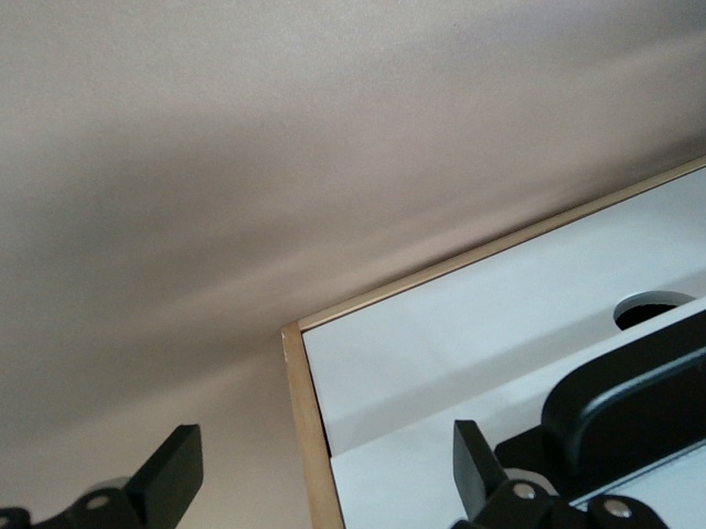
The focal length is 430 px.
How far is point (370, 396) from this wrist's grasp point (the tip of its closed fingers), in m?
0.055

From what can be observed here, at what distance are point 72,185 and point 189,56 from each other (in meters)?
0.085

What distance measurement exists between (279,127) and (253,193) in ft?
0.124

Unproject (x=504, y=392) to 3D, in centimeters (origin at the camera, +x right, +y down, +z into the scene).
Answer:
(6.6, 5.5, 19.1)

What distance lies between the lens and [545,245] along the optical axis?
0.908 feet

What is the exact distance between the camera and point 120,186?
0.213 metres

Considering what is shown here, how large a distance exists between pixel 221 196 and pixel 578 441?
0.195m

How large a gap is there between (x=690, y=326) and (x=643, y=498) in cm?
6.1

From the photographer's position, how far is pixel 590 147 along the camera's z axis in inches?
10.87

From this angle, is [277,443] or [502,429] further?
[277,443]

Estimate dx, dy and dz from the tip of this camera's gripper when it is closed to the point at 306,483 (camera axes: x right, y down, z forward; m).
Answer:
(-0.011, 0.029, 0.017)

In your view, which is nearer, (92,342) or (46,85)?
(46,85)

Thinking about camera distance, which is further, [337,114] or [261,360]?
[261,360]

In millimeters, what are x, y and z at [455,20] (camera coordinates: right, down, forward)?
(51, -129, 220)

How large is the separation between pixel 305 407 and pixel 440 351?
3.05 inches

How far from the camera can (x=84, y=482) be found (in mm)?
283

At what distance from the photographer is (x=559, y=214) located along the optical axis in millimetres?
294

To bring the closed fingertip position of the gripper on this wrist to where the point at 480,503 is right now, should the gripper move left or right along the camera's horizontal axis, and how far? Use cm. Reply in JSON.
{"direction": "right", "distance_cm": 4.4}

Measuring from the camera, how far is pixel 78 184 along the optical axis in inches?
8.16

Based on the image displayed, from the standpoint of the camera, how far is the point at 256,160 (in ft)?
0.736

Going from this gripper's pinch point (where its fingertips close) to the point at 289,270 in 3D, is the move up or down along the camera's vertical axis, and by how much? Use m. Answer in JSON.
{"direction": "up", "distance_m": 0.061}

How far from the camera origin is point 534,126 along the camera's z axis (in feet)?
0.849

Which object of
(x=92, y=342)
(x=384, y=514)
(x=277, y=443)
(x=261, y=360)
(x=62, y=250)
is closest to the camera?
(x=384, y=514)

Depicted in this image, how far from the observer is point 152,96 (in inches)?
7.85

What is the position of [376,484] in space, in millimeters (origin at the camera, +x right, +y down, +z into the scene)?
(8, 87, 172)

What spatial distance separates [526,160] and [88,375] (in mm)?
297

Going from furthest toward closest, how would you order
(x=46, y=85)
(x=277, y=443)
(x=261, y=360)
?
1. (x=277, y=443)
2. (x=261, y=360)
3. (x=46, y=85)
